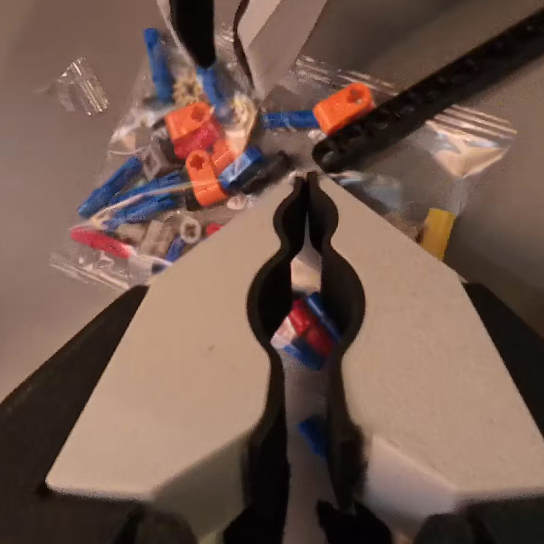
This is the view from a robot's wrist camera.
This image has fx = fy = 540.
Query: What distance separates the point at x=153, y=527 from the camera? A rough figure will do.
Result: 0.06 m.
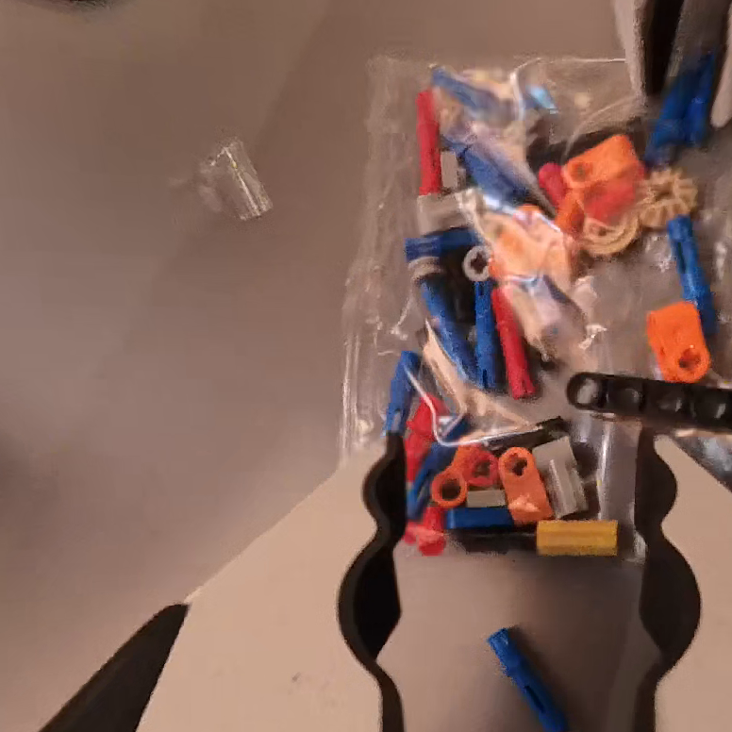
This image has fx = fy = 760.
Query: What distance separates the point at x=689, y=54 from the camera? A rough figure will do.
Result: 0.16 m.
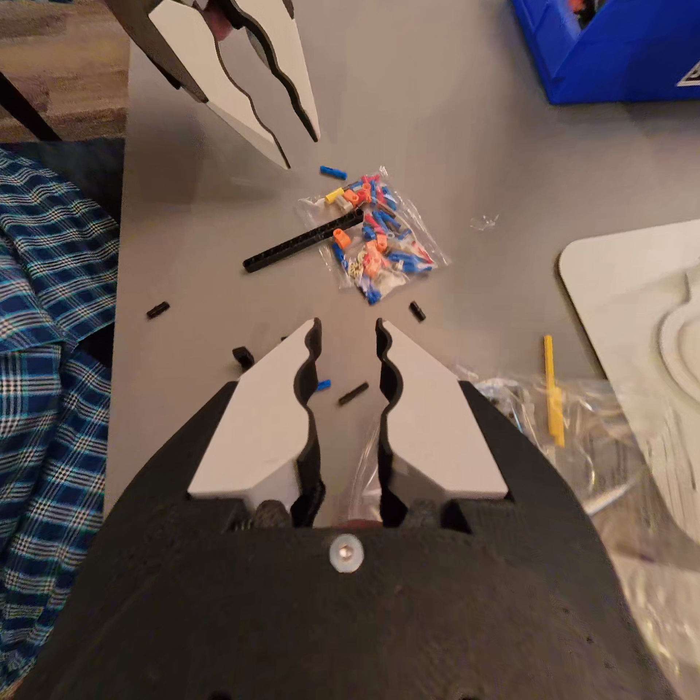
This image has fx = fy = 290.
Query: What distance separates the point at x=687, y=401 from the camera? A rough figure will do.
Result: 0.21 m.
